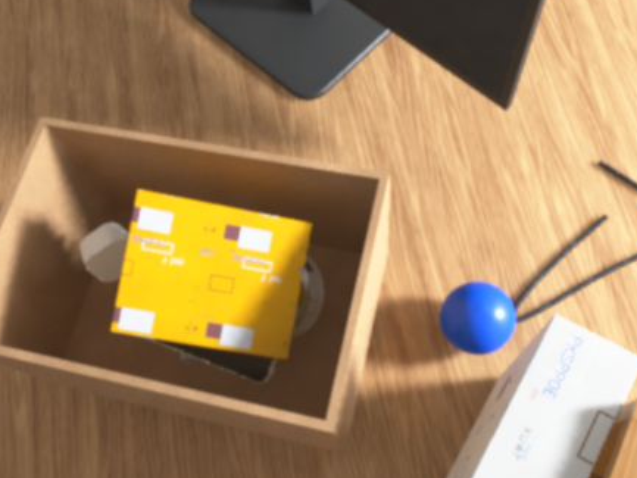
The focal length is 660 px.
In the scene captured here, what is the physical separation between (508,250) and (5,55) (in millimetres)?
639

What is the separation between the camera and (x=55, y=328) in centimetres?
62.5

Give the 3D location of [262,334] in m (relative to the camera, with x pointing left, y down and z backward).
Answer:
(0.044, 0.075, -0.514)

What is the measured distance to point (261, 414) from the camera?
0.447 m

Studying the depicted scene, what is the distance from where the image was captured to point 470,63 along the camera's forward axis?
603 millimetres

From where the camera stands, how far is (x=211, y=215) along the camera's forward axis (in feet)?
1.671

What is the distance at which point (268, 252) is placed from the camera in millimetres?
517

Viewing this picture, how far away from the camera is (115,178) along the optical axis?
0.632 metres

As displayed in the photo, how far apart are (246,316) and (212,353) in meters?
0.081

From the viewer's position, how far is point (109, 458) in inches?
24.04

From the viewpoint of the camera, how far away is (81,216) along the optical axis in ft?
2.097

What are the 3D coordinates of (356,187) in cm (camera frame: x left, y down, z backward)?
(-3.1, -4.1, -53.2)

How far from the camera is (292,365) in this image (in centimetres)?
62.7

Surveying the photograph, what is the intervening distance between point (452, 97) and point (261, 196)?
0.268 m

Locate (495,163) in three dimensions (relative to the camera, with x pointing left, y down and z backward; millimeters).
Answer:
(-184, -78, -695)
